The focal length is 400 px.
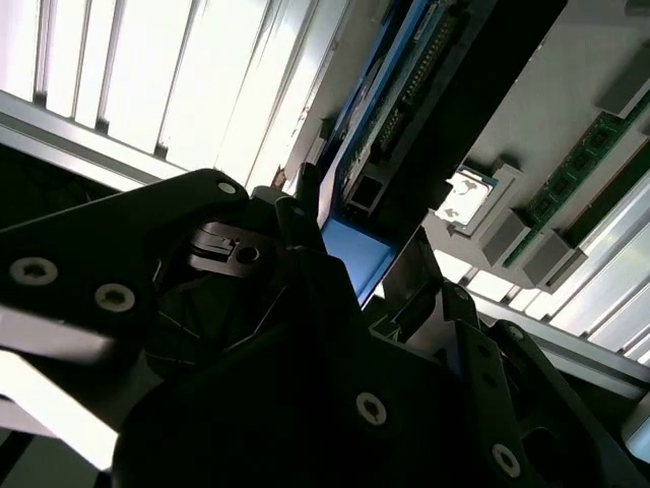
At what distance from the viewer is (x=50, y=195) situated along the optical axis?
118.7 centimetres

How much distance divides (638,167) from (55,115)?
0.37m

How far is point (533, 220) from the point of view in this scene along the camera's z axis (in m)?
0.25

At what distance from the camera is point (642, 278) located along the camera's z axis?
0.984 feet

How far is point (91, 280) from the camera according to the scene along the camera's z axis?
0.07 m

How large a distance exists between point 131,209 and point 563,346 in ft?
1.20

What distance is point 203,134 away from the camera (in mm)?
260

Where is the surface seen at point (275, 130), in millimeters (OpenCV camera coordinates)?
(-31, -71, 257)

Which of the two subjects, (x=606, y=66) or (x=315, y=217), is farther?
(x=606, y=66)

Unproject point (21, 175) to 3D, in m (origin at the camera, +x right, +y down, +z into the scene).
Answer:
(-0.879, -0.195, 1.158)

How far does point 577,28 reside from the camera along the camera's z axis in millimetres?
212

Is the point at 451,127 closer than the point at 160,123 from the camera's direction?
Yes

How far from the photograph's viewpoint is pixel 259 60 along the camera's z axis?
236 millimetres

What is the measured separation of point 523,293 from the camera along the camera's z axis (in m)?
0.31

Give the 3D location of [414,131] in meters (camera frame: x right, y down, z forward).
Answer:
(0.023, -0.027, 0.099)

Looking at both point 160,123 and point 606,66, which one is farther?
point 160,123

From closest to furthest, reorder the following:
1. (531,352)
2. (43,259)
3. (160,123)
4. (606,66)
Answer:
(43,259)
(531,352)
(606,66)
(160,123)

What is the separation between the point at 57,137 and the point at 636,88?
34.6cm

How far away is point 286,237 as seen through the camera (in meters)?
0.10

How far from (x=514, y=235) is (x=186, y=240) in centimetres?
21.9

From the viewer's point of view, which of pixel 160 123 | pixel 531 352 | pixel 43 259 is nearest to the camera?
pixel 43 259

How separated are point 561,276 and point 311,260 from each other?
0.24 metres

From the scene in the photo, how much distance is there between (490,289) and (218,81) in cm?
24.4
